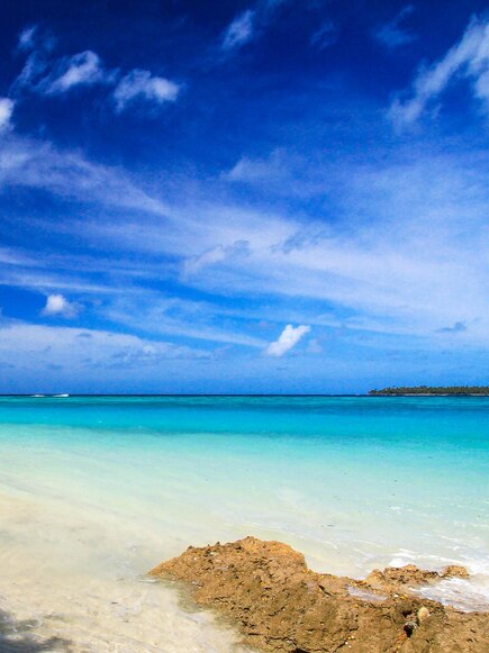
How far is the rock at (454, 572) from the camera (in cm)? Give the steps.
Edge pixels: (442, 570), (469, 572)
Physical size: about 28.8 cm
Apparent size = sqrt((469 - 442)^2 + (572 - 570)^2) = 27 px
Focal length: about 500 px
Distance = focal length * physical size / apparent size = 500 * 28.8 / 27 = 533.3 cm
